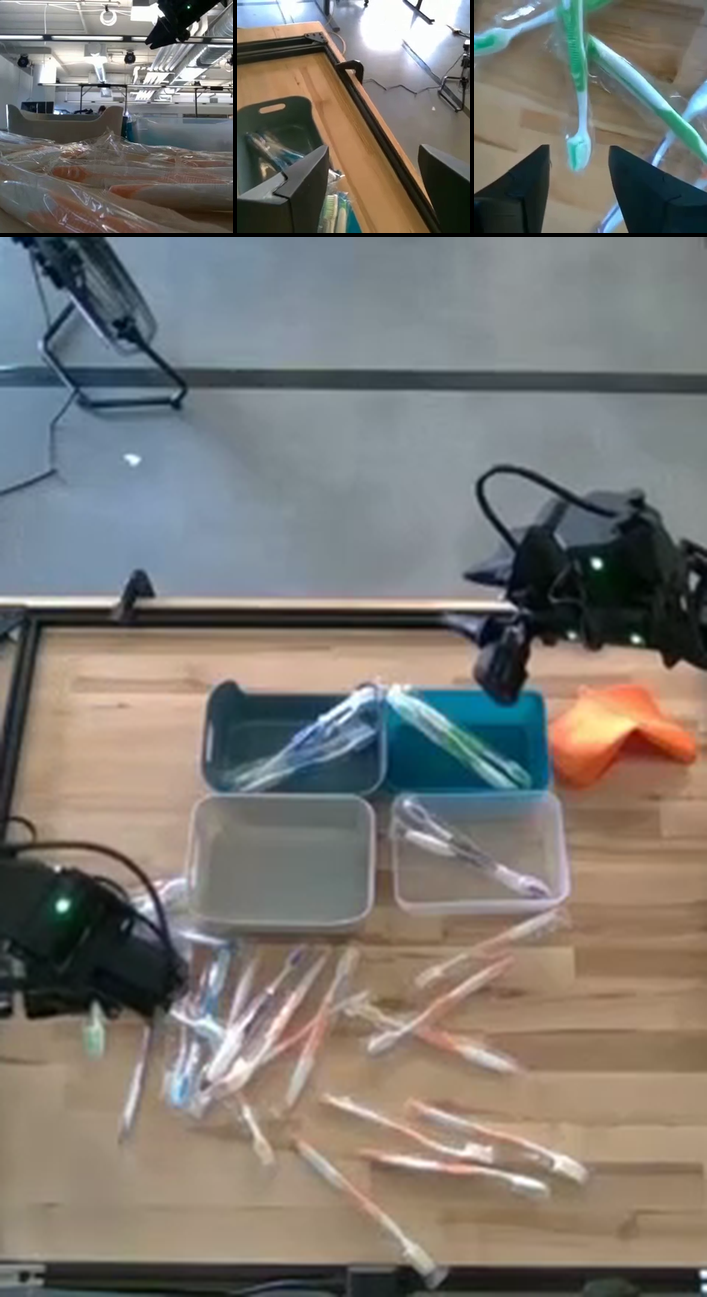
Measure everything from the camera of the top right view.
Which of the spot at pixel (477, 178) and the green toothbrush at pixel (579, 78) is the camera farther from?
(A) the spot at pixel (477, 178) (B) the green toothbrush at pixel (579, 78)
A
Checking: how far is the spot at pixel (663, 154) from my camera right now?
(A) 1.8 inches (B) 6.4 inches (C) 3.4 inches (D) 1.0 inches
B
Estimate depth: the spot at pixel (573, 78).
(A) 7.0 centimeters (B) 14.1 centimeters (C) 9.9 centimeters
B
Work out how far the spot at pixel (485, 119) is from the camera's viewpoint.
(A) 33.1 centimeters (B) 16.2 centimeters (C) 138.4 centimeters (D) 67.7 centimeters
B
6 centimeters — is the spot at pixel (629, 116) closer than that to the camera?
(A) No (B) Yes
A
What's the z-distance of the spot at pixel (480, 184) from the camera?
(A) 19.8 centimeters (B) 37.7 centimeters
A
